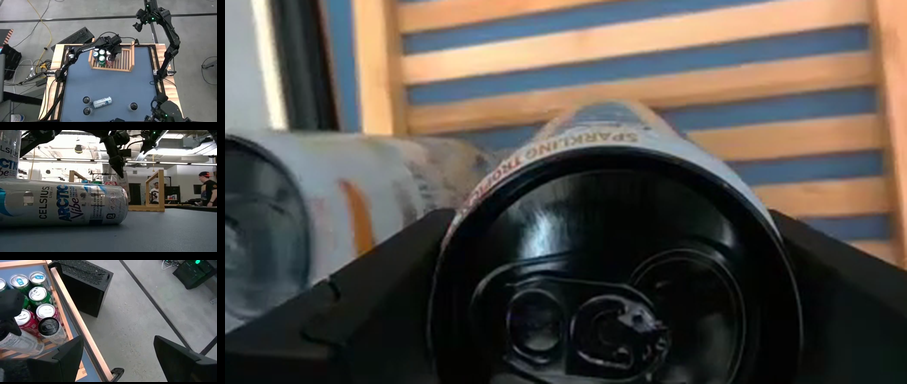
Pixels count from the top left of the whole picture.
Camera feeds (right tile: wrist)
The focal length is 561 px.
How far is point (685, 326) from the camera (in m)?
0.08
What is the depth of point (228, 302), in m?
0.13
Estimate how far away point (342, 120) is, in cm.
30.4
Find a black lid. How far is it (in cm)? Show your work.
Position in the image: (612, 289)
Edge pixels: (433, 295), (795, 295)
Size in pixels = 795 - 433 = 362 px
True size ~ 5.3 cm
Distance from the camera = focal length * true size / size in pixels = 561 * 5.3 / 362 = 8.2 cm
